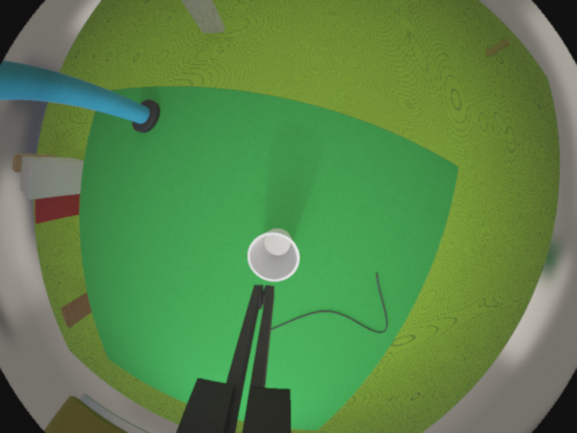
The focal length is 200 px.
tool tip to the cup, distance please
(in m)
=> The fingertips are 0.282 m from the cup.
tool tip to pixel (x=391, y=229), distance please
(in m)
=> The fingertips are 0.377 m from pixel (x=391, y=229).
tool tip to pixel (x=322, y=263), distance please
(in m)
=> The fingertips are 0.309 m from pixel (x=322, y=263).
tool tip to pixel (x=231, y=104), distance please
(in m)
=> The fingertips are 0.406 m from pixel (x=231, y=104).
